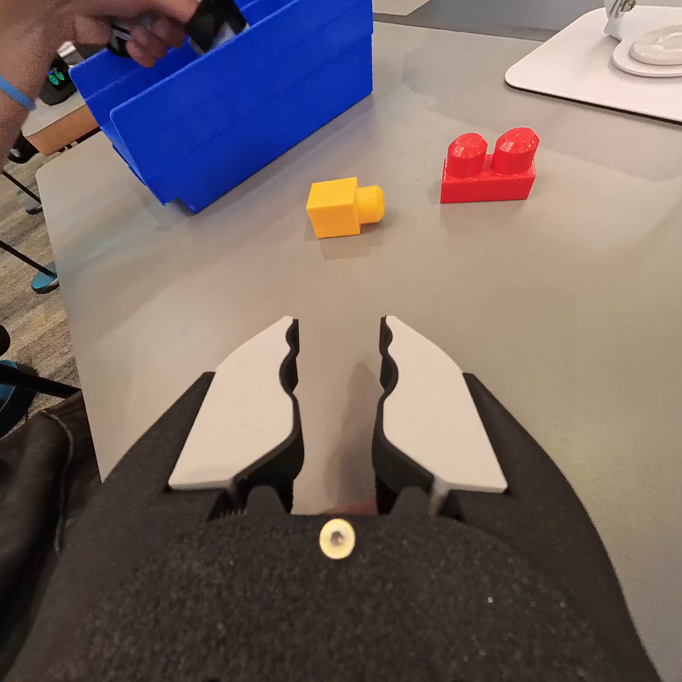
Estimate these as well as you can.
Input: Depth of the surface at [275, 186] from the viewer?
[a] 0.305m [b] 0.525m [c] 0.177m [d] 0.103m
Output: [a]
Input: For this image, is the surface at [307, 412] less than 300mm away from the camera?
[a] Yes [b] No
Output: [a]
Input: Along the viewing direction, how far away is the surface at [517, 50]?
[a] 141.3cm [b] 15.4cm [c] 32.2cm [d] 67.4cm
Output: [c]
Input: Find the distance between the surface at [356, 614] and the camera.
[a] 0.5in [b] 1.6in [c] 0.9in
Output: [b]
